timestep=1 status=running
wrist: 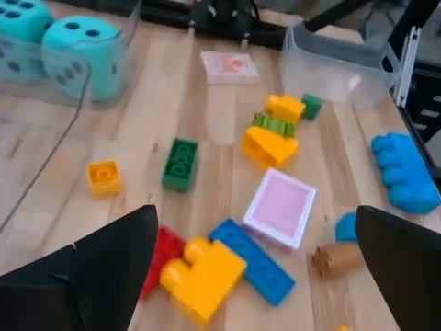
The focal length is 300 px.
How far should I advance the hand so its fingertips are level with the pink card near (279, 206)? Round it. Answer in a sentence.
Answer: The approach-axis offset between the TCP and the pink card near (279, 206) is 21 cm.
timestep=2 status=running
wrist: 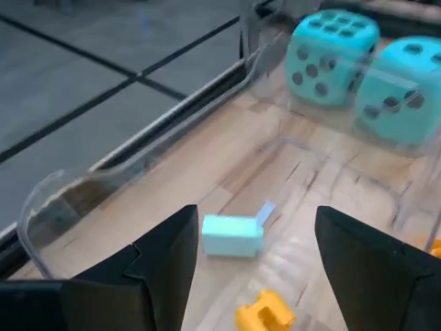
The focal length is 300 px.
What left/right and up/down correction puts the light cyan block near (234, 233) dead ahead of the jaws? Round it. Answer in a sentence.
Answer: To point right at the light cyan block near (234, 233), I need to shift 1 cm left and 6 cm down.
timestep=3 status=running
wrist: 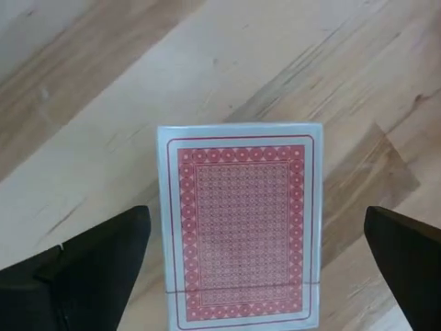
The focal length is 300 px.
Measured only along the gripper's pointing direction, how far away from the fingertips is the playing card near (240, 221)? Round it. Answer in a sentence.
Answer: Along the gripper's pointing direction, the playing card near (240, 221) lies ahead of the fingertips by 1 cm.
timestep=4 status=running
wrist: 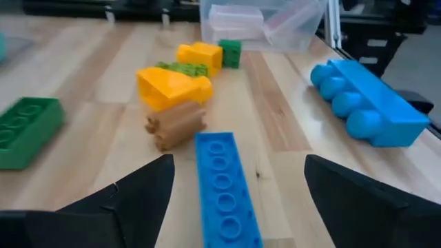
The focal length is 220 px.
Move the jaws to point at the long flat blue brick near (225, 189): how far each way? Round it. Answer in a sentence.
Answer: Aligning the claw with the long flat blue brick near (225, 189) in the gripper's frame takes 1 cm left and 4 cm down.
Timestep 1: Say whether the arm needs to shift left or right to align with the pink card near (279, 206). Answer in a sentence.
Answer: The pink card near (279, 206) is positioned to the gripper's right.
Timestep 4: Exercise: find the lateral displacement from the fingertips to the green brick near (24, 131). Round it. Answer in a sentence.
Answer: Laterally, the green brick near (24, 131) lies away from the gripper tips by 16 cm left.
